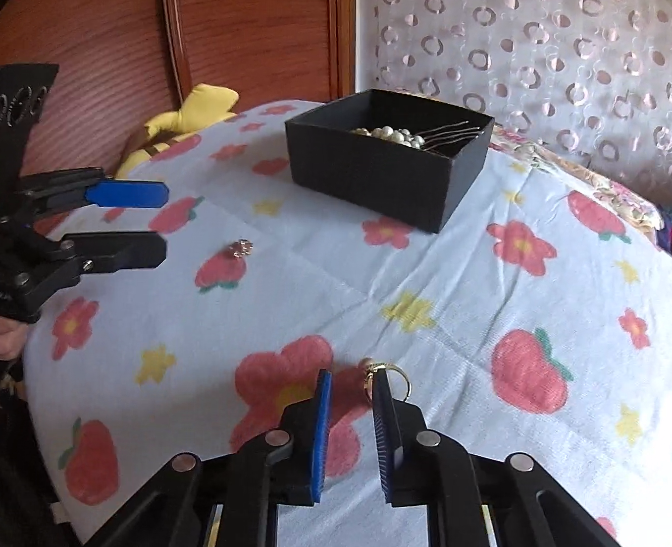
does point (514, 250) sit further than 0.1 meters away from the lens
Yes.

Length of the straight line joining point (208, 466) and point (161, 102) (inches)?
38.1 inches.

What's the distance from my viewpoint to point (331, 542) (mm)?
82 millimeters.

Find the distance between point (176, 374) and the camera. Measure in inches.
5.3 inches.

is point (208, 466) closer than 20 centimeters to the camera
Yes.

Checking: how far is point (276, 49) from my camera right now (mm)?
867 millimeters.

